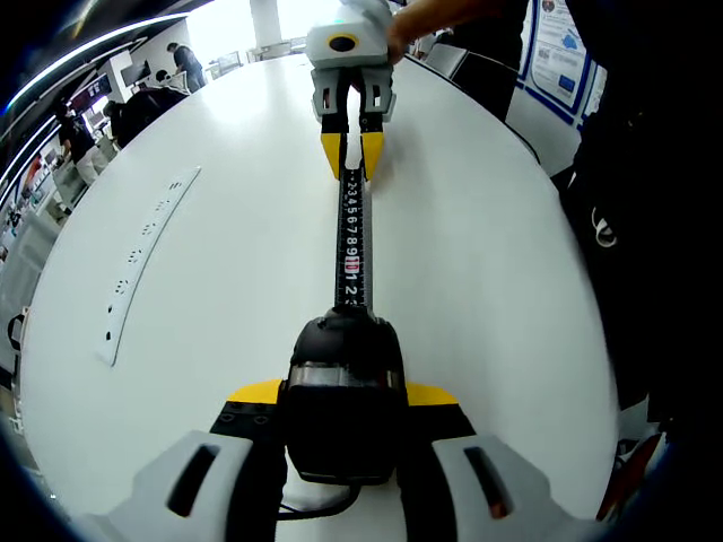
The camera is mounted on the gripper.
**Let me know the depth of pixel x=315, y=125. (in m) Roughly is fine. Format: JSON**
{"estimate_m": 0.33}

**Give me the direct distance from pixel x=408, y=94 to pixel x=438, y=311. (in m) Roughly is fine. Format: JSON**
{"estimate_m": 0.55}

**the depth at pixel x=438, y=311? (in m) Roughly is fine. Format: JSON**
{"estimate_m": 0.17}

